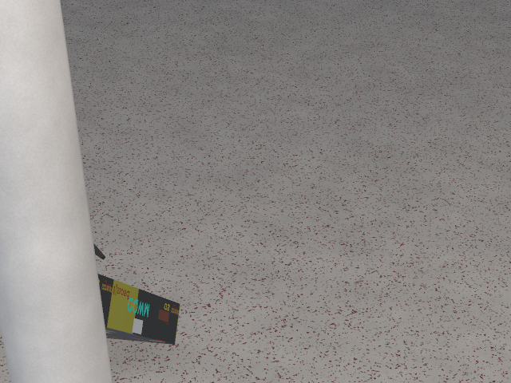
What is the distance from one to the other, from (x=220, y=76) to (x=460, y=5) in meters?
0.700

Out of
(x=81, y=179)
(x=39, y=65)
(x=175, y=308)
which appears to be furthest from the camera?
(x=175, y=308)

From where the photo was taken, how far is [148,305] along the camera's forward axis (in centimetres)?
81.8

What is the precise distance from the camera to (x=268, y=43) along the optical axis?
1736 mm

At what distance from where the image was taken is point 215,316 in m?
0.956

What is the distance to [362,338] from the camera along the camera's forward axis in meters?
0.932

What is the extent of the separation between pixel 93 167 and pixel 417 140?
471 millimetres

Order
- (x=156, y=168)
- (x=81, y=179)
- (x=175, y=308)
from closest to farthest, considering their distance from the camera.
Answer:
(x=81, y=179)
(x=175, y=308)
(x=156, y=168)

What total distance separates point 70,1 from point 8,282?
1.598 metres

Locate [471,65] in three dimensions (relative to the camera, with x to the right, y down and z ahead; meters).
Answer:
(0.385, -0.225, 1.677)

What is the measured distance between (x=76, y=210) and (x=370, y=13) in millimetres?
1604

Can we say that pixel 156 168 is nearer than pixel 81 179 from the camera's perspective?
No

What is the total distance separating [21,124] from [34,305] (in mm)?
84

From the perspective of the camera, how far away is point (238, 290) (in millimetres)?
1001

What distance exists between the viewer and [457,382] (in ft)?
2.878

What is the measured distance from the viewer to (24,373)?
0.429 meters

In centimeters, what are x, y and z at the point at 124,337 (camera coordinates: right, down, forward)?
(-12.0, 13.4, 86.2)

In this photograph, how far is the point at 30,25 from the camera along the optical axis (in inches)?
14.38

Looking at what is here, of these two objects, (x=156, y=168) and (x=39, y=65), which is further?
(x=156, y=168)

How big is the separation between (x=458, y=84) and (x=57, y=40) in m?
1.282

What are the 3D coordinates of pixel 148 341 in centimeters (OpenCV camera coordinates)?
(-9.9, 13.9, 87.1)

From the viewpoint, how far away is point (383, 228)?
113.3 centimetres
